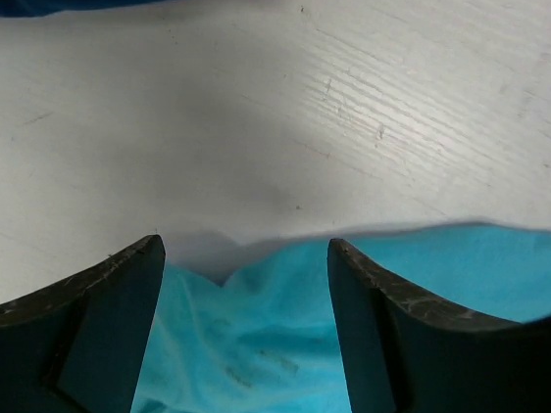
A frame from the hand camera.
1. The spot at (277, 23): less than 24cm from camera?
yes
2. Out of the spot at (208, 16) and the spot at (404, 370), which is closer in?
the spot at (404, 370)
3. Compute the depth of the spot at (483, 390) in camera coordinates. Report lengths in centimeters. Round it.
about 5cm
4. Depth to the spot at (476, 93), please. Report lengths in centimeters. Round it.
about 17cm
